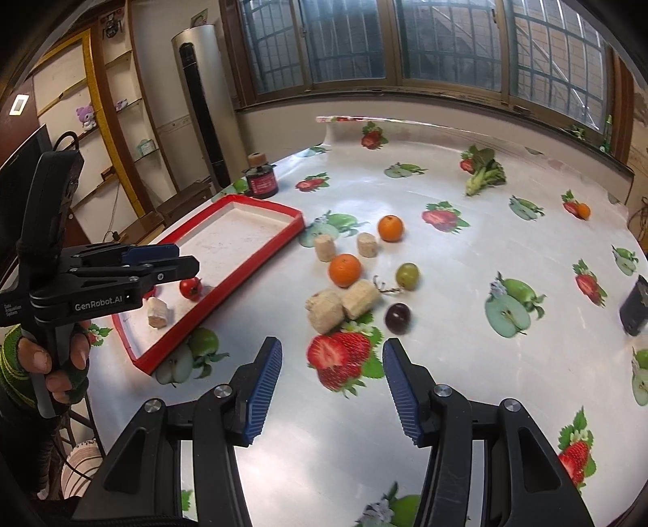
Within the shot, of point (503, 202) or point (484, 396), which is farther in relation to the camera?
point (503, 202)

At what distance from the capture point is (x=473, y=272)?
264 millimetres

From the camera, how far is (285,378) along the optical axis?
21.1cm

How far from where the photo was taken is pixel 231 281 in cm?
27.7

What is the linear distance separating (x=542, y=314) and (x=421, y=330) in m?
0.157

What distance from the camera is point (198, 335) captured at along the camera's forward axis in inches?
10.00

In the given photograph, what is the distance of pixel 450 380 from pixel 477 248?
190mm

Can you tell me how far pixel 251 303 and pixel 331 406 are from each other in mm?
152

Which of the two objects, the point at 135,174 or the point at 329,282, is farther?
the point at 135,174

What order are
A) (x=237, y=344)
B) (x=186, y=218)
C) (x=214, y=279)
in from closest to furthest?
(x=237, y=344) → (x=214, y=279) → (x=186, y=218)

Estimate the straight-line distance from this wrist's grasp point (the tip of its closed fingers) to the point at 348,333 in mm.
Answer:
109

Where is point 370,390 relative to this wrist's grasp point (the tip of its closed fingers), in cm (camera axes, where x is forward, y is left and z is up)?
(6.4, -3.3, -5.7)

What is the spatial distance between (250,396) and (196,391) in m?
0.184

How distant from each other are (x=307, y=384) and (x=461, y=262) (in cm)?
22.6

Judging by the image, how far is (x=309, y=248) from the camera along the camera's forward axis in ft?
1.099

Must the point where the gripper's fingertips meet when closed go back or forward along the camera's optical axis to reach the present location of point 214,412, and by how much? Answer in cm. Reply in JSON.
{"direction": "back", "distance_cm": 6.4}

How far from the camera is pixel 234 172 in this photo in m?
1.858

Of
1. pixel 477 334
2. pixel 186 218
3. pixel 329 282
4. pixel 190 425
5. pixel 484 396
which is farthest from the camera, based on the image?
pixel 186 218

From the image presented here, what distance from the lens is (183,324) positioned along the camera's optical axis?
0.778 ft

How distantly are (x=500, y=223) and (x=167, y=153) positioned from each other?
2336 millimetres

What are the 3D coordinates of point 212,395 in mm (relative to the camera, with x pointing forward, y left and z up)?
(73, 41, -40)

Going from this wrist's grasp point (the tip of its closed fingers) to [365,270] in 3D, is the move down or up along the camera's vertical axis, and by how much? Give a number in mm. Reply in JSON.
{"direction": "up", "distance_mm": 47}

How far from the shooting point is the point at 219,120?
1517mm

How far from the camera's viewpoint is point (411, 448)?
0.502 ft

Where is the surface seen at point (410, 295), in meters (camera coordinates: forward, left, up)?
(0.256, -0.085, -0.018)

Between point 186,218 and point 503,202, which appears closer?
point 503,202

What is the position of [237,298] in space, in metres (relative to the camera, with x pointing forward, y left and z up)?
(0.287, 0.112, -0.023)
